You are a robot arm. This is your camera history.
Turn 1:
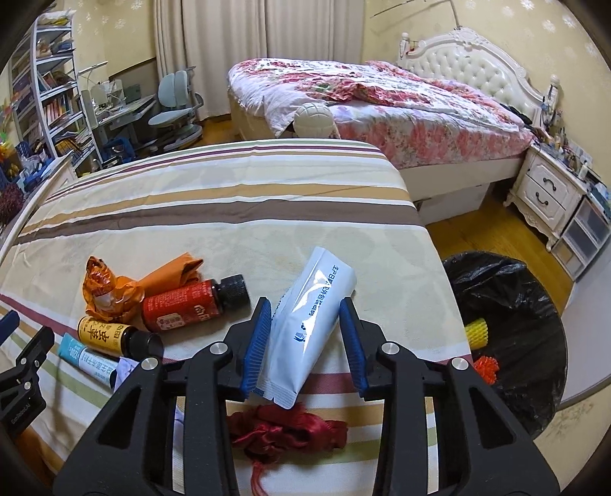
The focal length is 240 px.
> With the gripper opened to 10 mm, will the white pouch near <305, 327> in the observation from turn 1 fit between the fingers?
No
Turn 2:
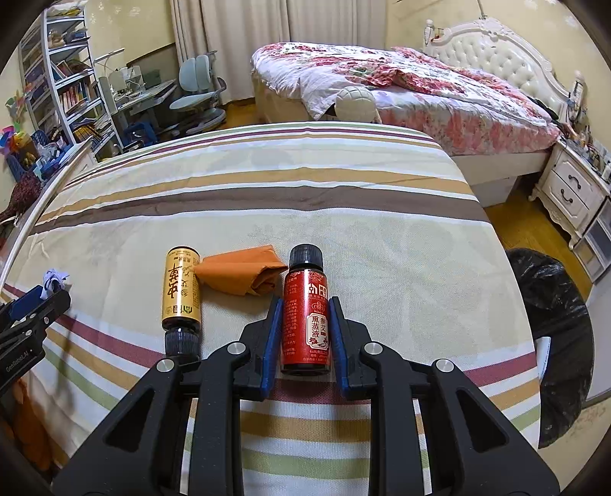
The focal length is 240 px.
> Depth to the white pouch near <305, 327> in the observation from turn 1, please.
108 mm
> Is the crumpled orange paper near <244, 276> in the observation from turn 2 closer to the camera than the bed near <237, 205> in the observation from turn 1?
Yes
